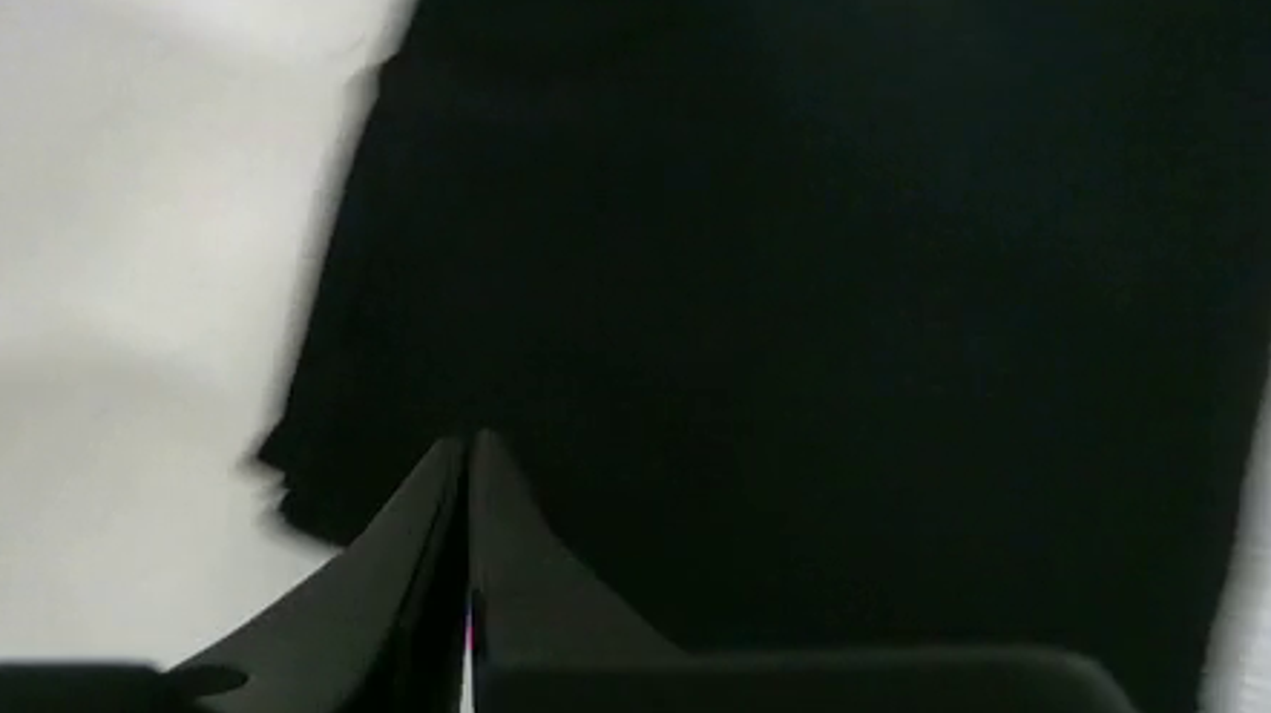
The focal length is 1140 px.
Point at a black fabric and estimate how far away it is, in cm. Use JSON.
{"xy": [852, 263], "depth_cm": 25.4}
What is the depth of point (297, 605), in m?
0.092
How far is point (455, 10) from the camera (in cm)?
29.2
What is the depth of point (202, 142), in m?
0.322
